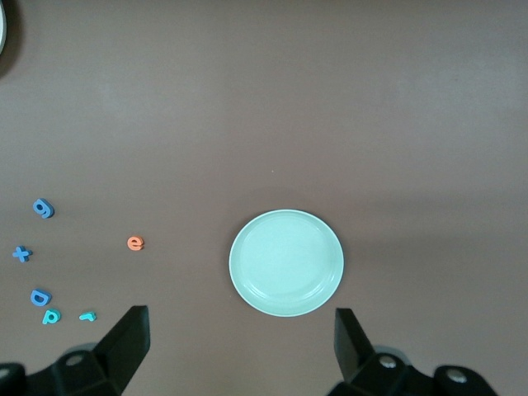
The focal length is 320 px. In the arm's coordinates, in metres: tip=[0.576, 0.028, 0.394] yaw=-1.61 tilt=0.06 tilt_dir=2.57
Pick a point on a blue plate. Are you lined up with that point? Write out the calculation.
Blue plate: pixel (286, 261)
Going straight down, the gripper lands at: (264, 196)
Gap right in the image ≈ 0.039 m
Gap up in the image ≈ -0.119 m
Image right, in the arm's axes = (cos(yaw), sin(yaw)) = (cos(-1.61), sin(-1.61)) = (-0.039, -0.999)
Image up, in the arm's axes = (-sin(yaw), cos(yaw)) = (0.999, -0.039)
Move = gap right × image right + gap up × image up = 0.039 × (-0.039, -0.999) + (-0.119) × (0.999, -0.039) = (-0.120, -0.034) m
Goal = tip + move = (0.576, 0.028) + (-0.120, -0.034) = (0.456, -0.006) m
Distance to move = √((-0.120)² + (-0.034)²) = 0.125 m
Lined up (within 0.02 m)? 0.125 ≥ 0.02, so no
